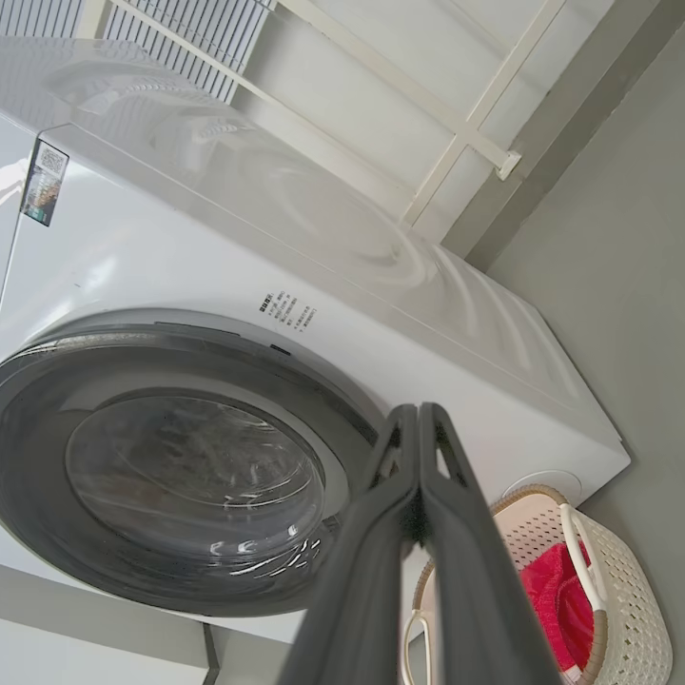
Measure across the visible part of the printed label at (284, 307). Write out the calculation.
True size ~ 4.8 cm
Endpoints: (264, 296), (309, 322)
Size in pixels = sqrt((309 - 264)**2 + (322 - 296)**2) = 52 px
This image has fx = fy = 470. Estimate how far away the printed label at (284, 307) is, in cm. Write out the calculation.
Distance = focal length * true size / size in pixels = 470 * 4.8 / 52 = 43.4 cm
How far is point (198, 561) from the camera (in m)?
0.674
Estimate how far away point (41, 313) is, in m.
0.445
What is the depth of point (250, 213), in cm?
48.0
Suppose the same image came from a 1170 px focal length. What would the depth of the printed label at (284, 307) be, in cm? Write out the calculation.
Distance = focal length * true size / size in pixels = 1170 * 4.8 / 52 = 108.0 cm
